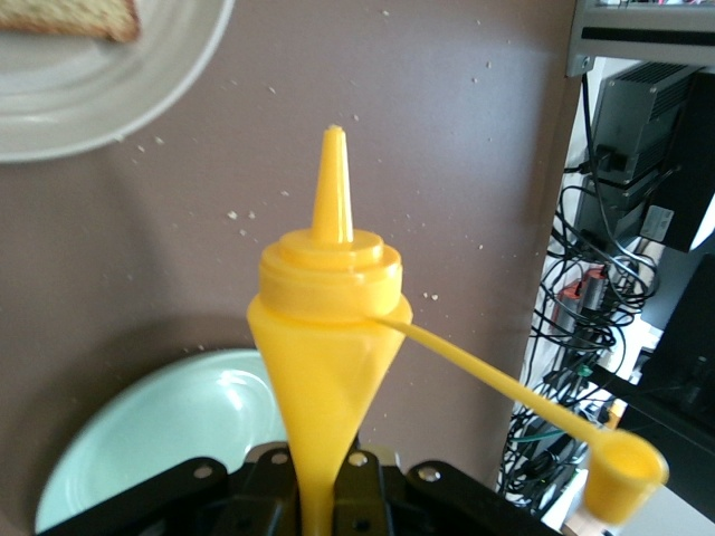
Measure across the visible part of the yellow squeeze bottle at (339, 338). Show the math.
True size ≈ 3.9 cm
Endpoints: (250, 305), (393, 358)
Size in pixels = √((393 − 250)² + (358 − 305)²) = 153 px
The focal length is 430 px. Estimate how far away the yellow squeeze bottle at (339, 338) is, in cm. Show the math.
Distance from the camera = focal length × true size ÷ size in pixels = 430 × 3.9 ÷ 153 = 11.0 cm
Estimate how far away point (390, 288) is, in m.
0.110
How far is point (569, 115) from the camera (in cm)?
47.6
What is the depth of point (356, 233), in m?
0.116
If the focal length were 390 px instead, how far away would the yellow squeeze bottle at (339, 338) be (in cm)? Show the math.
Distance from the camera = focal length × true size ÷ size in pixels = 390 × 3.9 ÷ 153 = 9.9 cm
